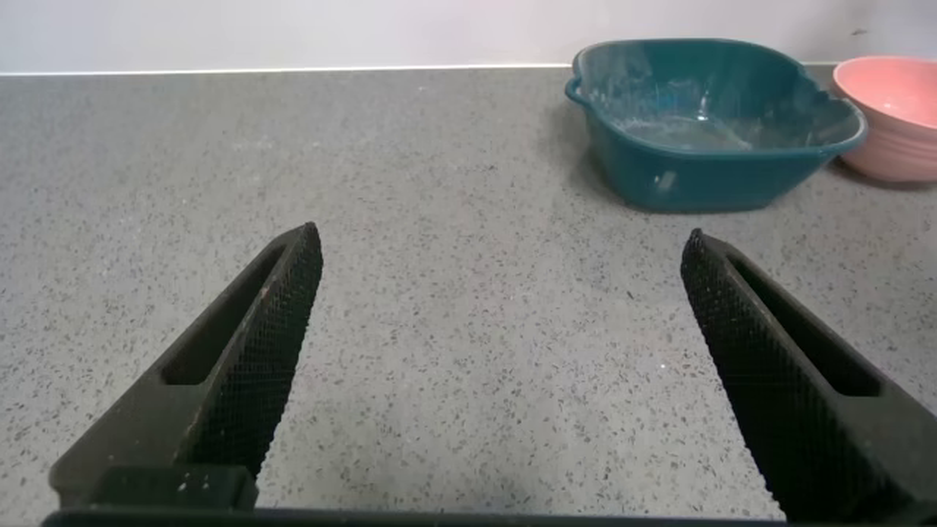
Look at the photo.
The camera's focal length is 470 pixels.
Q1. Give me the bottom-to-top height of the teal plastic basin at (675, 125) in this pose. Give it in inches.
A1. approximately 3.1 in

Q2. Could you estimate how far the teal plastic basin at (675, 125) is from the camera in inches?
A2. approximately 19.3 in

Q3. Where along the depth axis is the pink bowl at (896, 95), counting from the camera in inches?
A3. approximately 18.2 in

